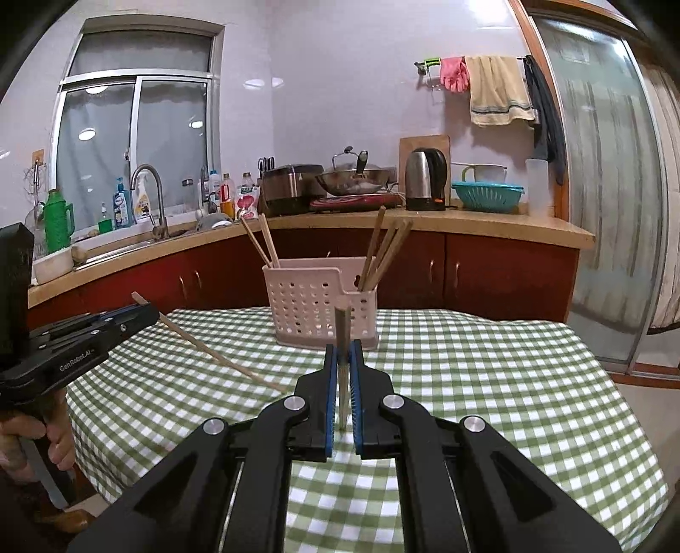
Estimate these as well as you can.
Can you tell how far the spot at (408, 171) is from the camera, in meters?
Roughly 0.859 meters.
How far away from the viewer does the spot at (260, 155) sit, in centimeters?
About 156.0 centimeters from the camera.
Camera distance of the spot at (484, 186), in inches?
It's 29.5 inches away.
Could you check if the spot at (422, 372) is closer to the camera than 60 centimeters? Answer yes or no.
yes
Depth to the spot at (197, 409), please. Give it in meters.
0.298 meters or so.
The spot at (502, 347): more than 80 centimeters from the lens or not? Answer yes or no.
no
